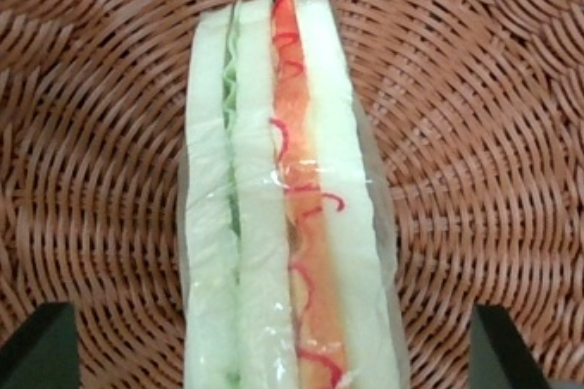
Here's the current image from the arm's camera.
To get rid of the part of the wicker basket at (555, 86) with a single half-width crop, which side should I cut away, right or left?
right
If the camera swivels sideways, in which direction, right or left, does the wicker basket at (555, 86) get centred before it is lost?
right
